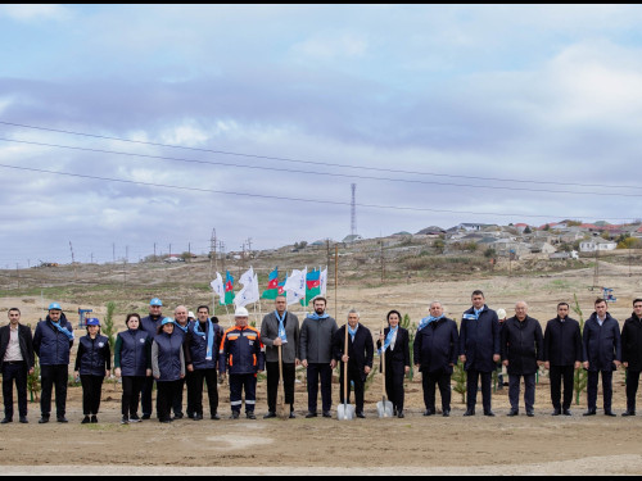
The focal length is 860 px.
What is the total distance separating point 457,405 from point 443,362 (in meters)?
2.26

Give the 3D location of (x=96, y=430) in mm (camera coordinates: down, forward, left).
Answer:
(2632, 12097, 3093)

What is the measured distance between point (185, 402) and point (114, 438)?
15.4ft

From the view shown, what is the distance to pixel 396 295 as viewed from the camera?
152 feet

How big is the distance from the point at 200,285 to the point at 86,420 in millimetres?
46122

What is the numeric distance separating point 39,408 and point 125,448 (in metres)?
5.48

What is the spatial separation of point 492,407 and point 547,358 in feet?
6.66

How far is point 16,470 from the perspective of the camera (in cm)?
921

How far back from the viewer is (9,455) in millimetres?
10059

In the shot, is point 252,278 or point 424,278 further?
point 424,278

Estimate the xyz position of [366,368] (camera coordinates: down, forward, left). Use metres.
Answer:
(1.99, 13.29, -0.71)

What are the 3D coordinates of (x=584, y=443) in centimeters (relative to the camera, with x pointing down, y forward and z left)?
(255, 1057, -331)

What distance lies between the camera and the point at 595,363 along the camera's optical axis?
42.9 ft

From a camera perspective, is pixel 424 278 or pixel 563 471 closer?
pixel 563 471

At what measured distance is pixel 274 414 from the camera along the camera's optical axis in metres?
13.5

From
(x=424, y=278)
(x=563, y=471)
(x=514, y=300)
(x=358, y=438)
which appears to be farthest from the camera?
(x=424, y=278)

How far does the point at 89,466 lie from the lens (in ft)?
30.8

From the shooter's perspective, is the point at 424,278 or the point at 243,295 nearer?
the point at 243,295

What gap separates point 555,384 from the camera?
43.7 feet

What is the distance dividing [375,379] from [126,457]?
1041 centimetres

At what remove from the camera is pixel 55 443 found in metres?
11.0

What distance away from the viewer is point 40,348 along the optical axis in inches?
513

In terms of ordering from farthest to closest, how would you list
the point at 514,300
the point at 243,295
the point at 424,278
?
1. the point at 424,278
2. the point at 514,300
3. the point at 243,295
